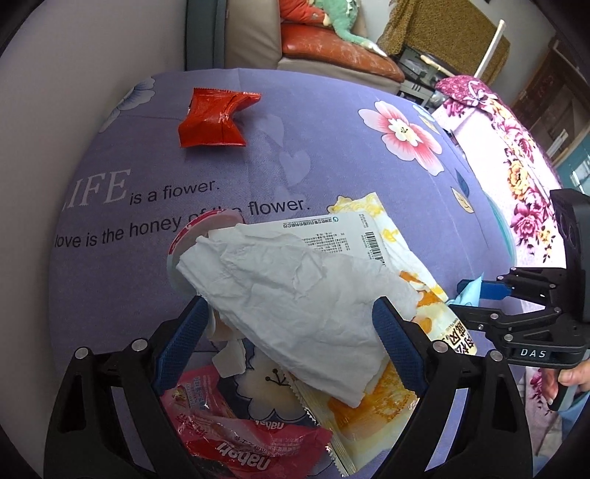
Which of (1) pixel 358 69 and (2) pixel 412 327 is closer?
(2) pixel 412 327

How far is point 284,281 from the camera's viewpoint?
11.4cm

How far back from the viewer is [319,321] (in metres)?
0.11

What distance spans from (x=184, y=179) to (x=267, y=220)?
3.50 inches

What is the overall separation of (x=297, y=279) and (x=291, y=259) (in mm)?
12

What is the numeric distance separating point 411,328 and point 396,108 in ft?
1.36

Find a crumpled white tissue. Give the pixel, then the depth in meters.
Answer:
[295, 295], 0.112 meters

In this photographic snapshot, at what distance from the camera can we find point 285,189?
204 millimetres

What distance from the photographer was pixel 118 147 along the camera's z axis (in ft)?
0.62

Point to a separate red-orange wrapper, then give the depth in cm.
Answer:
(212, 118), 17.9 cm

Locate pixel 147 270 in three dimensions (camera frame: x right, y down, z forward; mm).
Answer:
(-109, 24, 149)

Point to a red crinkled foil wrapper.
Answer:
(251, 450)

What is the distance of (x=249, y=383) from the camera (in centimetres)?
13.0

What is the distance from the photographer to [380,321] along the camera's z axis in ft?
0.33

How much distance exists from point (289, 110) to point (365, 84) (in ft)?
2.96

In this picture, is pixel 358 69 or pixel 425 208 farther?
pixel 358 69

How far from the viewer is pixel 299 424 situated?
122 millimetres

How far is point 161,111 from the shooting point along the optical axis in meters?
0.22

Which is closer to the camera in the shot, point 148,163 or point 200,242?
point 200,242

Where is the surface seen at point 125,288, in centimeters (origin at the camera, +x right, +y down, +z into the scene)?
(-12.6, 3.8, 13.9)
